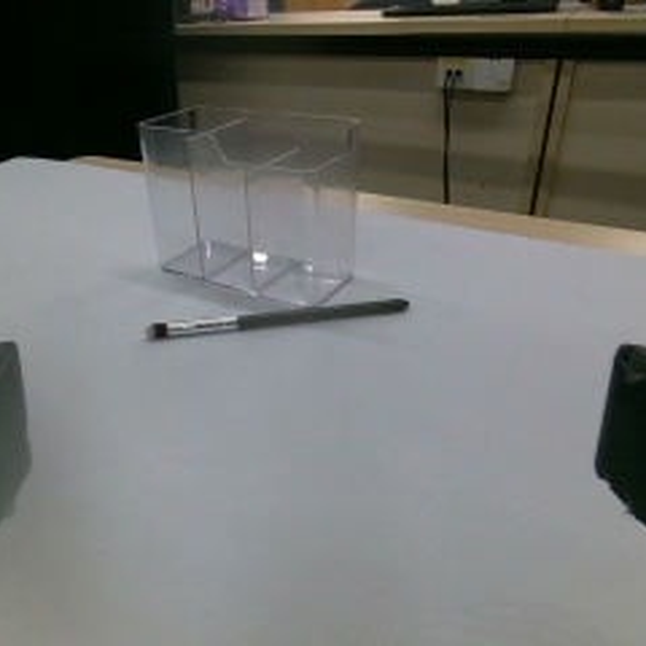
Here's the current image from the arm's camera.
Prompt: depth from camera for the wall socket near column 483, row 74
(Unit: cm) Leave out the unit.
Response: 135

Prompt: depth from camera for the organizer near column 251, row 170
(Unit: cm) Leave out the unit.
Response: 33

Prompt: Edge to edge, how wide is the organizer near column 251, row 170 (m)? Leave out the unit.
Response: 0.13

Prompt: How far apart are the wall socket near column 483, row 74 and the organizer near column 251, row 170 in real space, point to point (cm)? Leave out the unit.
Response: 126

